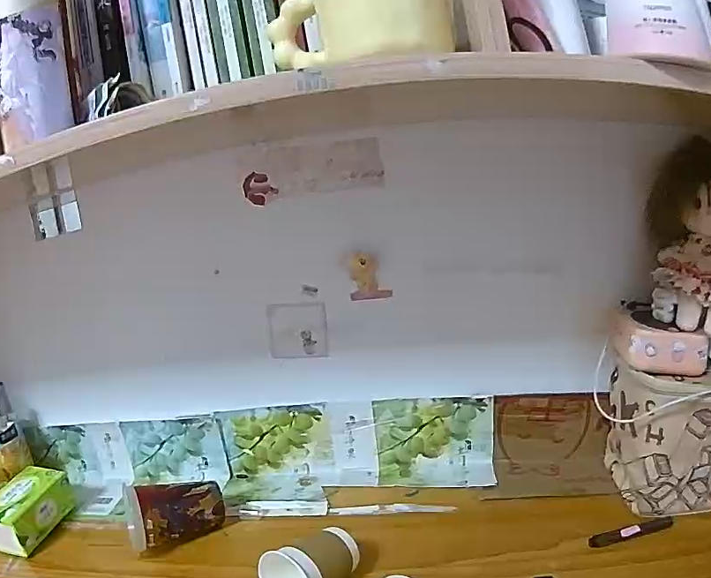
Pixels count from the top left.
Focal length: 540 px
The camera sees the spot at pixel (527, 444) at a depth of 671 millimeters.
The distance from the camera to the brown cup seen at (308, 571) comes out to 428 millimeters.
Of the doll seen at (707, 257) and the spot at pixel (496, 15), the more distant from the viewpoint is the doll seen at (707, 257).
